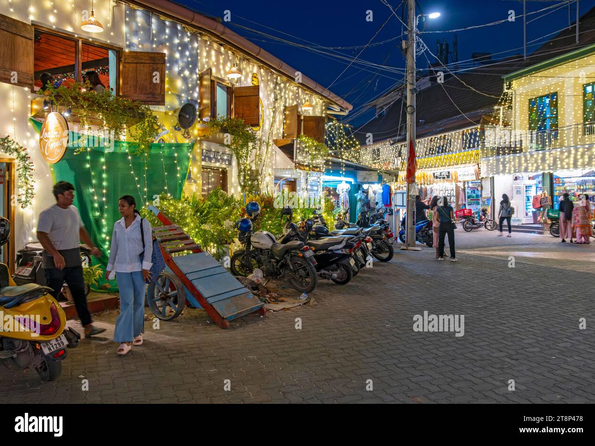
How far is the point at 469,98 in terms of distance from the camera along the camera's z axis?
32.9 meters

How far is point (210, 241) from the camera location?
31.0 feet

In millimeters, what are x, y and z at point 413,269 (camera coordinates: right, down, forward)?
(2935, 1165, 11647)

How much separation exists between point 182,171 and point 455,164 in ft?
84.7

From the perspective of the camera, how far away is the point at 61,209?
229 inches

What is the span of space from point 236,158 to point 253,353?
8.43m

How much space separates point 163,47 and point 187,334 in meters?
7.10

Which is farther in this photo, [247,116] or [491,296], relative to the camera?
[247,116]

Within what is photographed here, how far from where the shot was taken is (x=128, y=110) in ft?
28.6

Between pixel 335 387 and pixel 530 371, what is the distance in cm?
206

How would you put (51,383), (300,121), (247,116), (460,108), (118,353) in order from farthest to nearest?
(460,108), (300,121), (247,116), (118,353), (51,383)

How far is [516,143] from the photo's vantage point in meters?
25.6

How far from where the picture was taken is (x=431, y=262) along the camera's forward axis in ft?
42.0

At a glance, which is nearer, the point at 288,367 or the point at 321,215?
the point at 288,367

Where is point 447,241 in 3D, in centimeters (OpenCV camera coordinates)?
(619, 77, 1906)

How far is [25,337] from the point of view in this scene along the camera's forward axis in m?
4.34

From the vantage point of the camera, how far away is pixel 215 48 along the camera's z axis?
12272 mm

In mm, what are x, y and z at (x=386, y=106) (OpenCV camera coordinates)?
(8331, -10892, 43068)

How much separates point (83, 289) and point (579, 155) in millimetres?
22805

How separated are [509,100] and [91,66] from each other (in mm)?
23325

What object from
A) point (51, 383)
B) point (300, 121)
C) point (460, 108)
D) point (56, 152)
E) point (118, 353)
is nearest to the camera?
point (51, 383)

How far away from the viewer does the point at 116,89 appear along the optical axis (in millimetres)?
9637

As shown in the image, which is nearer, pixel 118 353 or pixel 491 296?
pixel 118 353
